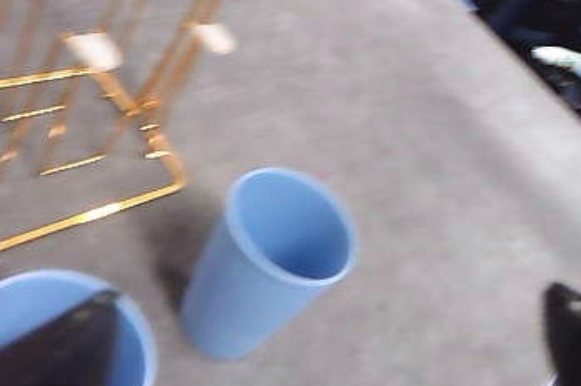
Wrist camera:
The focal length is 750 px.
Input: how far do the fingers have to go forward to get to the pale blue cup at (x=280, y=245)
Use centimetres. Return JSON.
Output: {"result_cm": 32.0}
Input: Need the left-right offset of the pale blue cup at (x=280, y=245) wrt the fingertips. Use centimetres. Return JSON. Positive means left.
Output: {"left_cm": 3.3}
